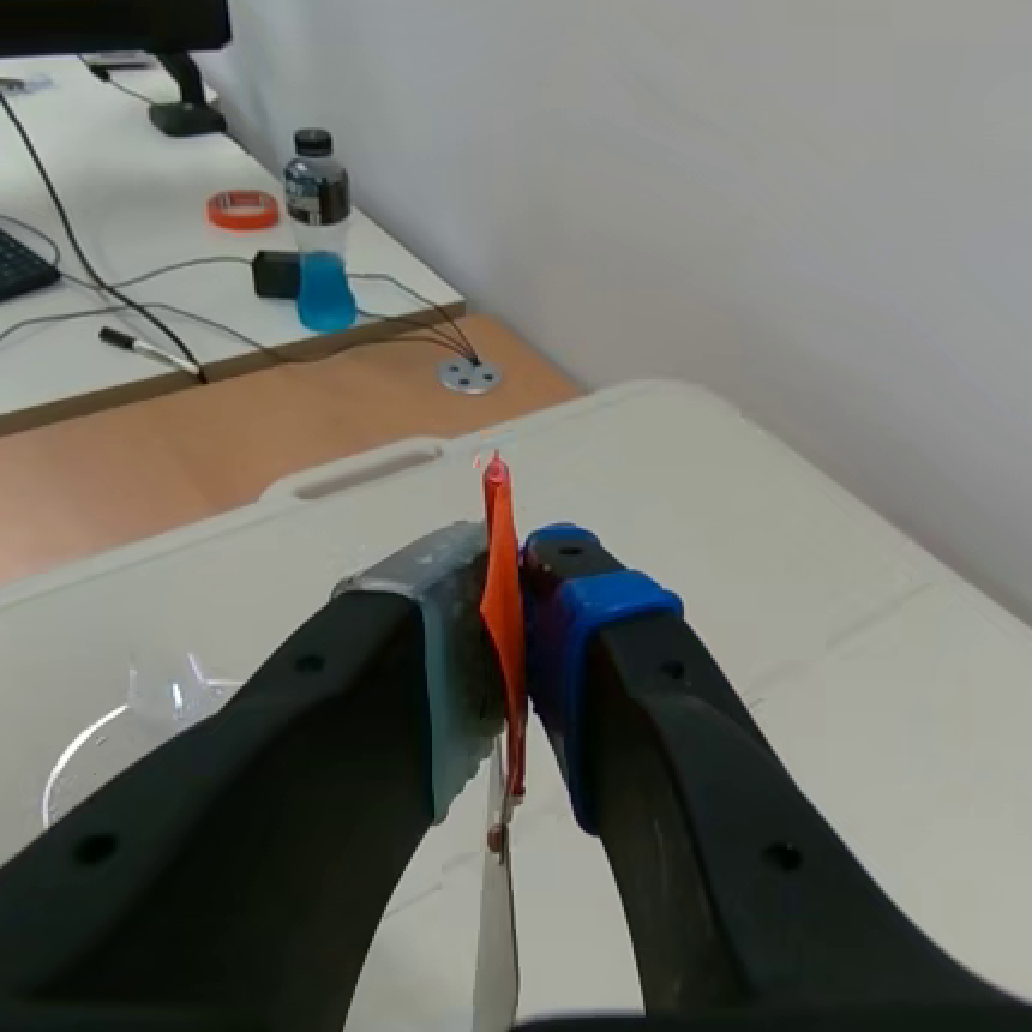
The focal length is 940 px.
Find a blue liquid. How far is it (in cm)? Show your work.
Pixel: (325, 303)
Edges: (327, 253), (327, 332)
Span in pixels = 332 - 253 = 79 px
Actual span ≈ 9.0 cm
Depth = focal length * actual span / span in pixels = 940 * 9.0 / 79 = 107.1 cm
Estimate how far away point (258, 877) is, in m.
0.07
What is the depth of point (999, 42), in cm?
58.9
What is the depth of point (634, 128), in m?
0.87
